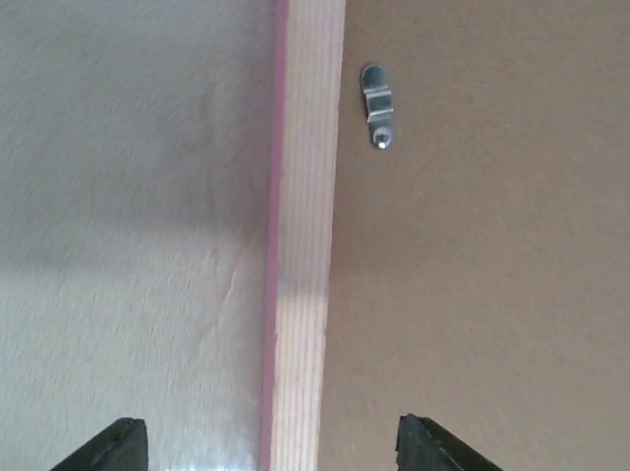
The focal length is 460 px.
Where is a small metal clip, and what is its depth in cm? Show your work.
Position in the image: (374, 79)
Edge pixels: (373, 64), (385, 147)
Span in pixels = √((385 - 373)² + (147 - 64)²) = 84 px
True span ≈ 2.5 cm
Distance = focal length · true span / span in pixels = 460 · 2.5 / 84 = 13.7 cm
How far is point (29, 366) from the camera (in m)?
0.140
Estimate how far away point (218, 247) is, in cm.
14.3
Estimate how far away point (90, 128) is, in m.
0.131
